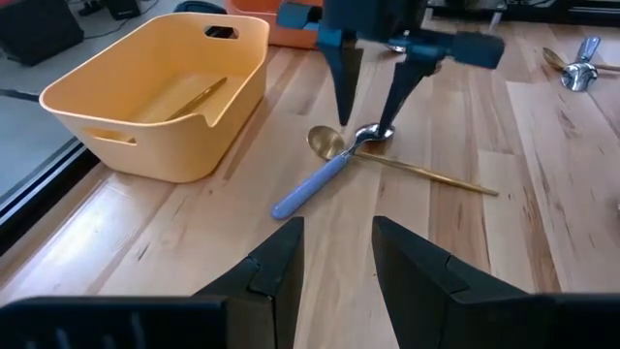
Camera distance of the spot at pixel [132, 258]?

239 mm.

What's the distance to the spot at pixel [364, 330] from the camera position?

200 mm.

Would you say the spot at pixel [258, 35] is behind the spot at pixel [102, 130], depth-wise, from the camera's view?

Yes.

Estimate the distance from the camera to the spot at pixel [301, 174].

295 mm.

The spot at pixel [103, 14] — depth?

3036 mm.

